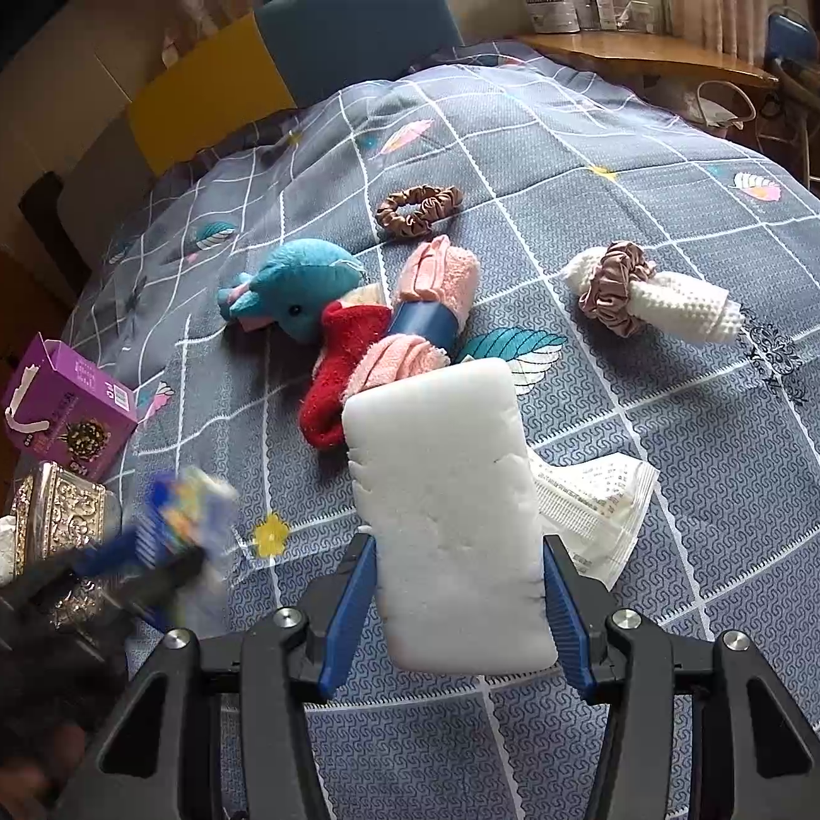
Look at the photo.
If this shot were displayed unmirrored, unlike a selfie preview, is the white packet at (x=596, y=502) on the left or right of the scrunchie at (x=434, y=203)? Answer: Right
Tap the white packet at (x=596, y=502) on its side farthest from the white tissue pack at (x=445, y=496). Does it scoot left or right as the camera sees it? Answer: Left
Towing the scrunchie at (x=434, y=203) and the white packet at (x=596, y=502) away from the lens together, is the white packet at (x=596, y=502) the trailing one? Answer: Yes
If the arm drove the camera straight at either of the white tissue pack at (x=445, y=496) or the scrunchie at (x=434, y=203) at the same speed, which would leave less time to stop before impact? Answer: The white tissue pack
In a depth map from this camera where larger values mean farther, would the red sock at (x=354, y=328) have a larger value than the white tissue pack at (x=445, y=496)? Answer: Yes
